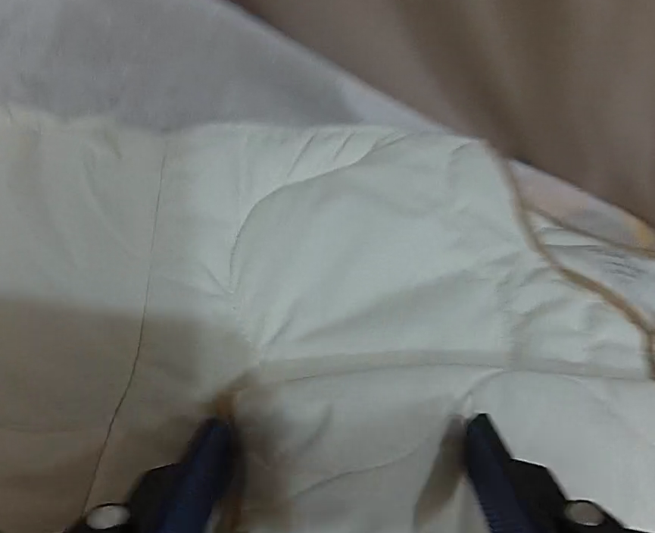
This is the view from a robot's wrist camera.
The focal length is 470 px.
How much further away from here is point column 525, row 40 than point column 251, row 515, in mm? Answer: By about 107 mm.
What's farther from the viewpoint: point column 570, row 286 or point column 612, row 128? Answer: Point column 612, row 128, by depth.
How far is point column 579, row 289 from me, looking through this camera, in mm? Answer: That's 190 mm.
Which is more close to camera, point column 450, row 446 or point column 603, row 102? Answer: Point column 450, row 446 is in front.
